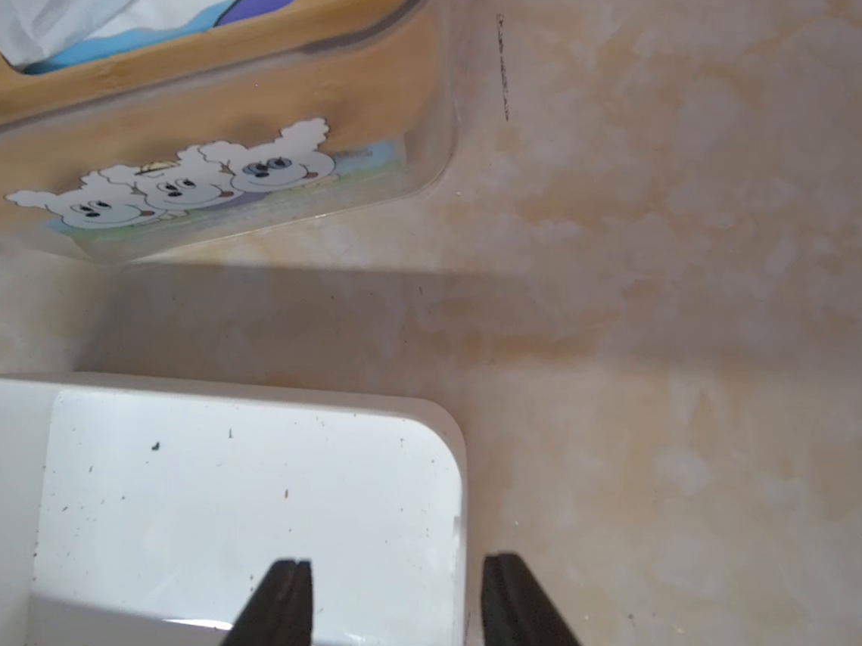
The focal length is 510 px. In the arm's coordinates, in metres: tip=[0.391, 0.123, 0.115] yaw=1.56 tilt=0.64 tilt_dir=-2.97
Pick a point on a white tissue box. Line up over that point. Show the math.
White tissue box: at (210, 514)
Going straight down, the gripper lands at: (429, 495)
Gap right in the image ≈ -0.090 m
Gap up in the image ≈ -0.009 m
Image right, in the arm's axes = (cos(yaw), sin(yaw)) = (cos(1.56), sin(1.56)) = (0.011, 1.000)
Image up, in the arm's axes = (-sin(yaw), cos(yaw)) = (-1.000, 0.011)
Move = gap right × image right + gap up × image up = -0.090 × (0.011, 1.000) + (-0.009) × (-1.000, 0.011) = (0.008, -0.090) m
Target = tip + move = (0.391, 0.123) + (0.008, -0.090) = (0.399, 0.033) m
Length of the move = √(0.008² + (-0.090)²) = 0.090 m
Lined up to begin with (within 0.02 m)? 0.090 ≥ 0.02, so no
